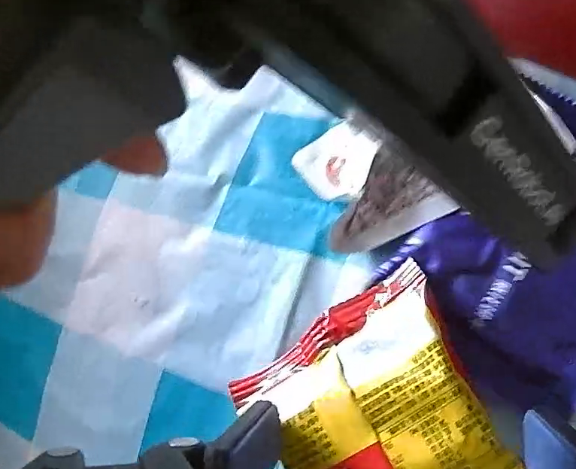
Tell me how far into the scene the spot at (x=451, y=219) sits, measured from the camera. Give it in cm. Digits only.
17.3
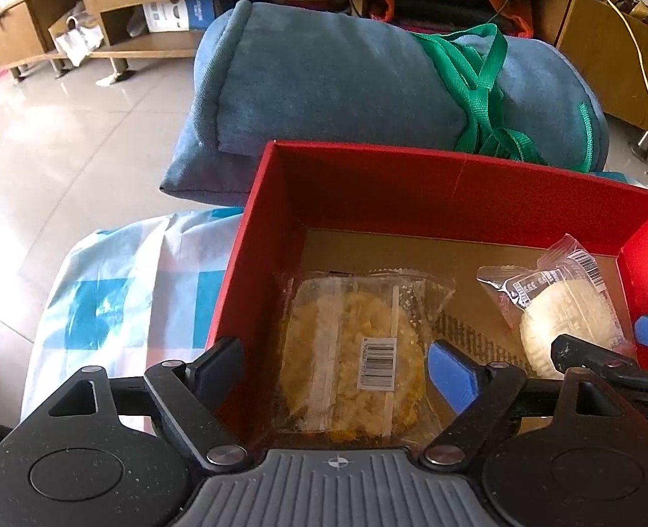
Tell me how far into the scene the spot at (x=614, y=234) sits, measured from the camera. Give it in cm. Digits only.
21.6
